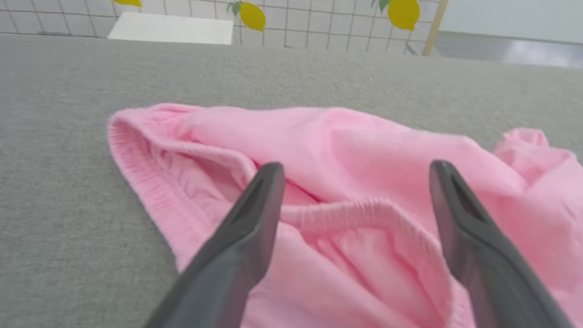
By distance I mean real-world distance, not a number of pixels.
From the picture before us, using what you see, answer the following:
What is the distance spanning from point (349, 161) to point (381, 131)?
23mm

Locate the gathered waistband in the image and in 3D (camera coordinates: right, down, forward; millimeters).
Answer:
(350, 212), at (24, 20, 151)

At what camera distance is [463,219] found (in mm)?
77

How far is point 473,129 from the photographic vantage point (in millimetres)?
254

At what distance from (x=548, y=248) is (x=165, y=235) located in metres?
0.161

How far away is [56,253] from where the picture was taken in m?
0.173

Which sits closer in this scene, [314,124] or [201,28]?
[314,124]

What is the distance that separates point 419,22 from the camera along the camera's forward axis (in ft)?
2.665

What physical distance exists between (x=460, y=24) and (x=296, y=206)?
3.497 feet

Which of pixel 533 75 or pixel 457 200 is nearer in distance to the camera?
pixel 457 200

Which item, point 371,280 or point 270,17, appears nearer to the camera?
point 371,280

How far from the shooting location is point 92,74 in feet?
0.894

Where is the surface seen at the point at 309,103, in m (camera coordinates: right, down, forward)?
(0.013, -0.044, 0.261)

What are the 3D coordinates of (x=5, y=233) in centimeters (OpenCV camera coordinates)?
(-12.7, 3.1, 17.9)

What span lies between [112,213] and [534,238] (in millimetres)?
191

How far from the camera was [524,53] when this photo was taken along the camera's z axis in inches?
42.47

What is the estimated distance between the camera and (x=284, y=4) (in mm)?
775

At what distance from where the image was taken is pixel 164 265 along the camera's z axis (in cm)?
17.1
